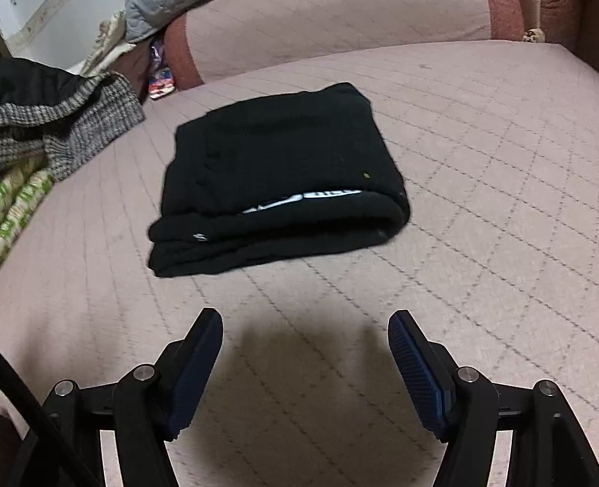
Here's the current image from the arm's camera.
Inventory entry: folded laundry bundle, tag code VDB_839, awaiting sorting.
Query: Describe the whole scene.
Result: A folded piece of dark clothing lies on a pale pinkish padded surface with diamond-shaped stitching. More fabric is piled at the left edge, including a checked piece and a green patterned one. Two dark gripper fingers reach in from the bottom of the view.
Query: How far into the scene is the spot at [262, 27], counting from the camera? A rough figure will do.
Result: 47 cm.
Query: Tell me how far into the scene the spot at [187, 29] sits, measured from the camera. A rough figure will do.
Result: 49 cm.
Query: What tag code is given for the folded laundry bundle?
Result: The tag code is VDB_839.
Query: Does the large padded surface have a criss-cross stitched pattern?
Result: Yes, it does
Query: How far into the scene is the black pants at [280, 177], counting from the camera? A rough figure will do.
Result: 17 cm.
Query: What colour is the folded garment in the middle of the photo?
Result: Black
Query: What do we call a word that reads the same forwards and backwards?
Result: A word that reads the same both ways is called a palindrome.
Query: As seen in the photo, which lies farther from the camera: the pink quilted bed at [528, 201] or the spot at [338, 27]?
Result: The spot at [338, 27].
